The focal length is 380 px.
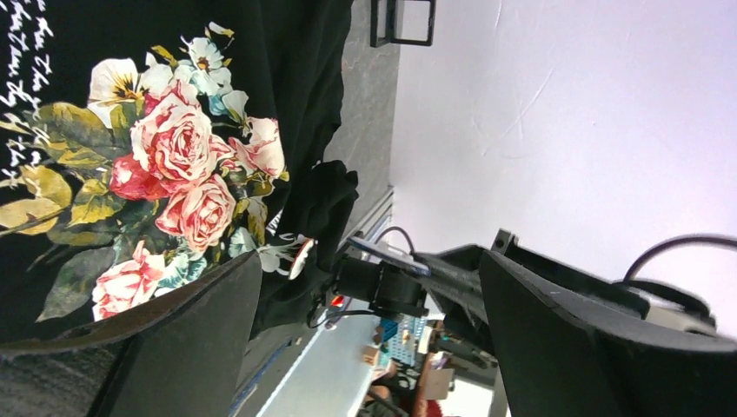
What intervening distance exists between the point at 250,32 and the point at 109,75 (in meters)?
0.092

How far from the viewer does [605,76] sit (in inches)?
25.06

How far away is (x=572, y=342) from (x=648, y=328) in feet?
0.047

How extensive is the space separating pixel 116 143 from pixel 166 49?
68mm

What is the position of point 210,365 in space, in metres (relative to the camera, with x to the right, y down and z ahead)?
(-0.044, 0.042, 0.100)

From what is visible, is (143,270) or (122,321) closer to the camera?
(122,321)

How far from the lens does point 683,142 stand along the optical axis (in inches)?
25.09

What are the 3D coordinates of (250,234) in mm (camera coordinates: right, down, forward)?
(-112, 22, 340)

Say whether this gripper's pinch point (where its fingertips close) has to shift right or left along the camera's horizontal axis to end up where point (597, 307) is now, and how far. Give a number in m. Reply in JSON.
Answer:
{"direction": "right", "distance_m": 0.055}

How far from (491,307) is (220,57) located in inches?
9.45

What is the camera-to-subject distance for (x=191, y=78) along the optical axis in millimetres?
258

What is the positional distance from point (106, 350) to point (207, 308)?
1.45 inches

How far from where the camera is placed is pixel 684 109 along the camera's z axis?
61.9 cm

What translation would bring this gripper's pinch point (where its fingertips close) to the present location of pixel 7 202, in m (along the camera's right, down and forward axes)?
(-0.168, -0.022, 0.023)

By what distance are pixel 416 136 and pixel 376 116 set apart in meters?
0.158

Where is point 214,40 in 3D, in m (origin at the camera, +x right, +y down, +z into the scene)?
(-0.109, -0.115, 0.253)

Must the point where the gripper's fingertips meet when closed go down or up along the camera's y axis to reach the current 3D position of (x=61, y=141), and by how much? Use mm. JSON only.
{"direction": "up", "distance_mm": 53}

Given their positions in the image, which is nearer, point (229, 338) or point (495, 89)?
point (229, 338)

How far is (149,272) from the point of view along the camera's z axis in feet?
0.837

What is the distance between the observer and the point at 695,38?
0.579 meters

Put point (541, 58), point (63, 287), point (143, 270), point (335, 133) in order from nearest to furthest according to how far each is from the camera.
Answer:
point (63, 287), point (143, 270), point (335, 133), point (541, 58)

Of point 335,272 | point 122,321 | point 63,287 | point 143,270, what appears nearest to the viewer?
point 122,321

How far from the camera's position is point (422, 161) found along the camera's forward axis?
0.804 meters

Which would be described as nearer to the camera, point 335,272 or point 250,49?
point 250,49

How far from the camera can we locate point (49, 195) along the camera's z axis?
0.188m

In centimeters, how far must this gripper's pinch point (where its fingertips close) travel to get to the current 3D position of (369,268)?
43.7

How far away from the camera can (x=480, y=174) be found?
0.775m
